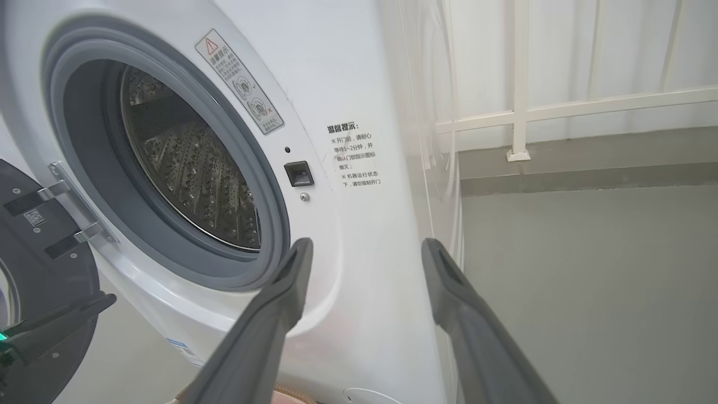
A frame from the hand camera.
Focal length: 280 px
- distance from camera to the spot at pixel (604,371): 43.4 centimetres
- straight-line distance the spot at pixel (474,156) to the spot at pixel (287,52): 97.4 centimetres
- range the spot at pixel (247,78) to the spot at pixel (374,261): 17.8 centimetres
